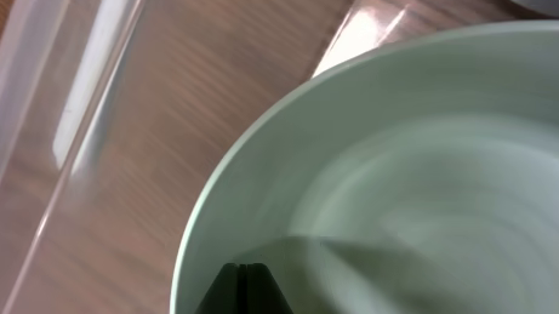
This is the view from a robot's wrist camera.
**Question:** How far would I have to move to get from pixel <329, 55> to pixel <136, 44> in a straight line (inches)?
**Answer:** 3.3

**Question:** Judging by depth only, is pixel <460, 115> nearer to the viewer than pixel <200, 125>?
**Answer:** yes

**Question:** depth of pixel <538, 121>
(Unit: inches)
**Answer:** 4.3

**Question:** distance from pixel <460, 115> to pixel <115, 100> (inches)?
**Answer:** 5.3

